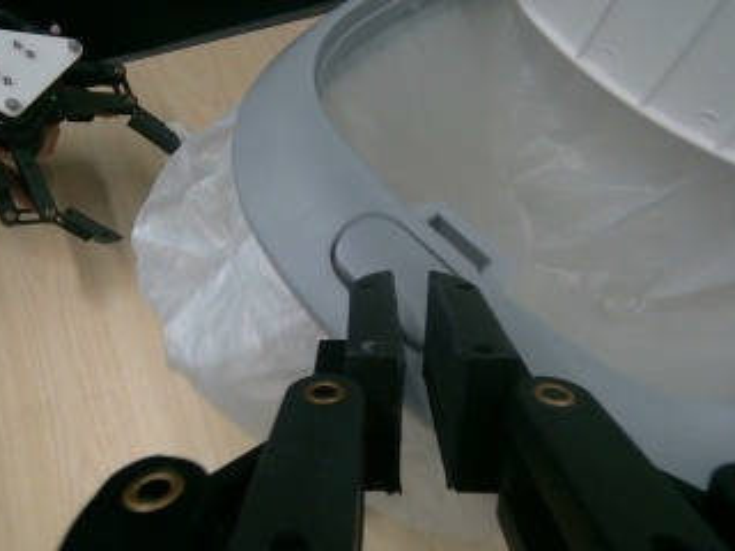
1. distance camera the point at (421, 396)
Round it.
Its depth is about 4 in.
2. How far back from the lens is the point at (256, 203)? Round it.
The camera is 5 in from the point at (256, 203).
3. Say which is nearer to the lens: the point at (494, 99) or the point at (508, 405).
The point at (508, 405) is nearer the lens.
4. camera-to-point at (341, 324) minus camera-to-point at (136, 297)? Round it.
My estimate is -10 in.
